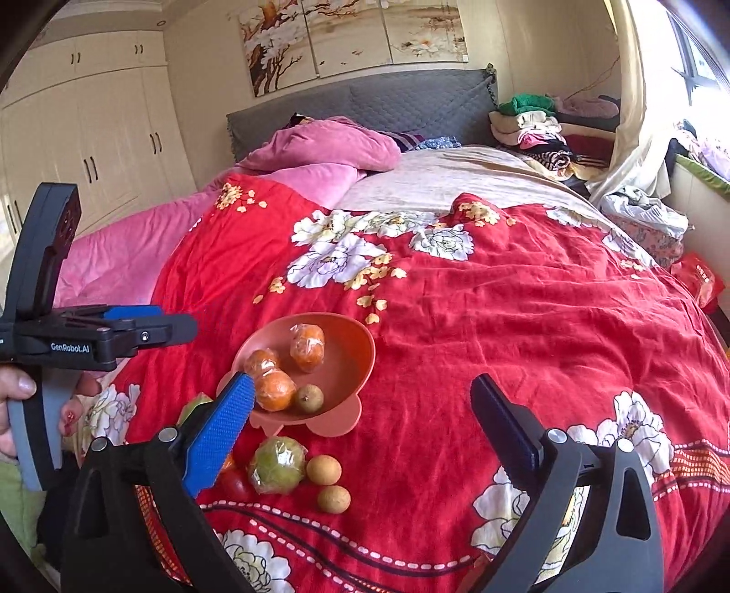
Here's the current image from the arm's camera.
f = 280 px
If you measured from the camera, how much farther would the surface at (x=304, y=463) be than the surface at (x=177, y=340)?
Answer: I'd say 1.8 inches.
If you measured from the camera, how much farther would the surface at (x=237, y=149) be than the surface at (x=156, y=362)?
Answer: I'd say 63.9 inches.
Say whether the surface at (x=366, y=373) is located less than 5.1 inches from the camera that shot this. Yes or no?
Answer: No
